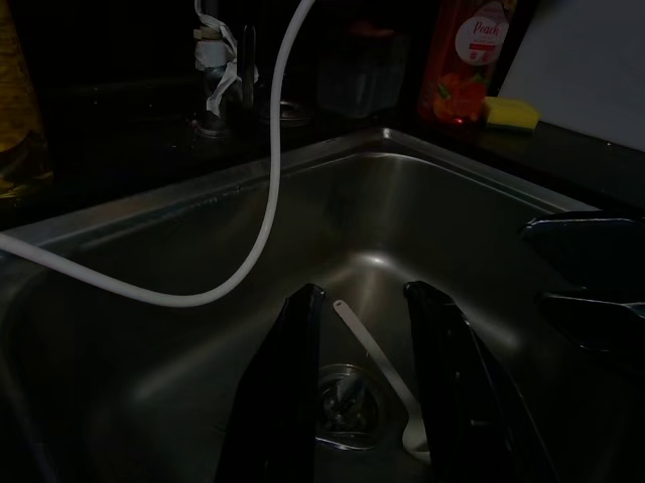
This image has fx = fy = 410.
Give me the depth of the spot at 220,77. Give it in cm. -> About 38.4 centimetres.
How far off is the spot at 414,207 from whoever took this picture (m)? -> About 0.571 metres.
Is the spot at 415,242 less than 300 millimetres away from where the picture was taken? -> No.
